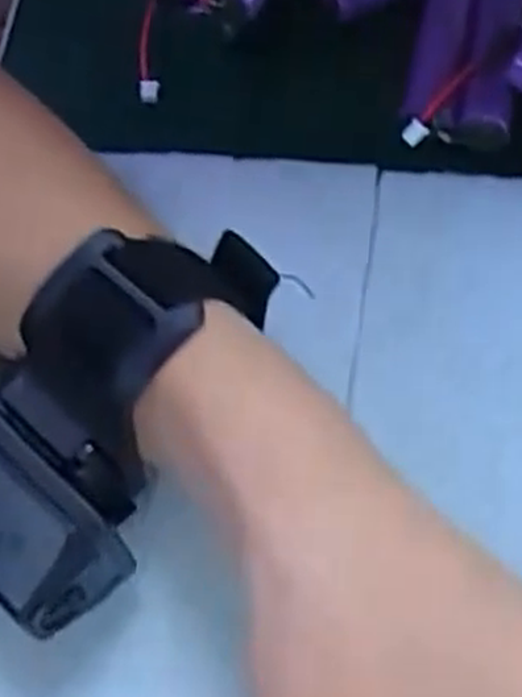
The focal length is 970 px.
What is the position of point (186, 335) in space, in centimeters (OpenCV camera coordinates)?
(-1.7, -0.3, 22.6)

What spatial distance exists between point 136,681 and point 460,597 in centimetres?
9.8

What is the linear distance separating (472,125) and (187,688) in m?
0.19

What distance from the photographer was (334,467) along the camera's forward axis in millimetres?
214

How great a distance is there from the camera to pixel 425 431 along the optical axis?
0.895ft

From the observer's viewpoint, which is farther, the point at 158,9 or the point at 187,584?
the point at 158,9

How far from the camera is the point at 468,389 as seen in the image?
10.91 inches

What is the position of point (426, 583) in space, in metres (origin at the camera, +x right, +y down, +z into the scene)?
(0.033, 0.045, 0.198)

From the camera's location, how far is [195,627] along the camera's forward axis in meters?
0.26

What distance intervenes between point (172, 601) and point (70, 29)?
0.33 m

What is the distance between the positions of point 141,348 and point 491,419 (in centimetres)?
10.5

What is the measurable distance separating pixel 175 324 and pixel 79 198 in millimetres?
54

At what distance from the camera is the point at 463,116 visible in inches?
12.15

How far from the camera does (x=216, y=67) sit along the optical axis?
14.90 inches

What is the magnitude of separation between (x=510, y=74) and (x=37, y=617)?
0.676ft

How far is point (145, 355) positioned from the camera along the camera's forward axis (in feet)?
0.74

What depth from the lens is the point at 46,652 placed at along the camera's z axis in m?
0.26

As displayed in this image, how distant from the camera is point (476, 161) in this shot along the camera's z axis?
0.31 meters

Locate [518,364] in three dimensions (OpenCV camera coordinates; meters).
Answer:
(0.074, 0.004, 0.279)
